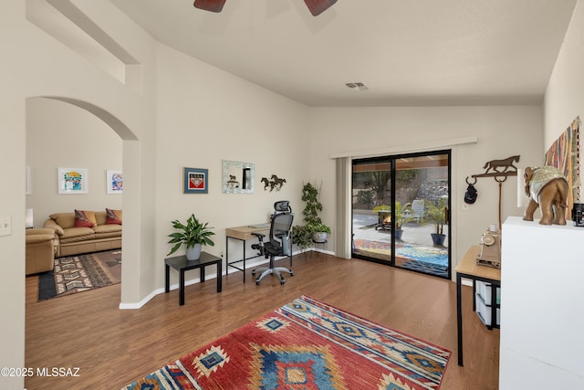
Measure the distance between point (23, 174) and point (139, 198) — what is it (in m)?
1.28

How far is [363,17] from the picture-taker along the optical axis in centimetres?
212

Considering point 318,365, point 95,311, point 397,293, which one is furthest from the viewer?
point 397,293

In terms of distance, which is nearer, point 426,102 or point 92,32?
point 92,32

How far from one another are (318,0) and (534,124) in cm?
352

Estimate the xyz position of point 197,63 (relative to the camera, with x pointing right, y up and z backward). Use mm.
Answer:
(-1387, 1930, -3717)

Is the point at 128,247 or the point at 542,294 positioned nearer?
the point at 542,294

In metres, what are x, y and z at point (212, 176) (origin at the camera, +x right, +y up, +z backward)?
(-1.25, 0.29, -3.96)

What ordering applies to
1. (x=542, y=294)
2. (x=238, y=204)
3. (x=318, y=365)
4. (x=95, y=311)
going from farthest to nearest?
1. (x=238, y=204)
2. (x=95, y=311)
3. (x=318, y=365)
4. (x=542, y=294)

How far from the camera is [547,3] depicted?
1615 millimetres

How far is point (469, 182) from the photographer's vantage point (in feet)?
12.3

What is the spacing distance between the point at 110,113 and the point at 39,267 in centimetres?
333

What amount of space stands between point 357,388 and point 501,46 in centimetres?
291

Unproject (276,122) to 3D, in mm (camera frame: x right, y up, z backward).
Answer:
(-298, 1424, -5000)

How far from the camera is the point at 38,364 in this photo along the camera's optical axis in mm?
1999

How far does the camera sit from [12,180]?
160 centimetres

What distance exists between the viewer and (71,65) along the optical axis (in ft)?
6.73

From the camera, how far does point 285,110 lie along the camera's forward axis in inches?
203

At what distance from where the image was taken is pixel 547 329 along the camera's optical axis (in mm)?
1103

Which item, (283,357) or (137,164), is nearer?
(283,357)

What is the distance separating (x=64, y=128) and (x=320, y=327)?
284 inches

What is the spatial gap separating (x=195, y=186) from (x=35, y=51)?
219 centimetres

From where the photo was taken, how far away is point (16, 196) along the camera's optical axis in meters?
1.63
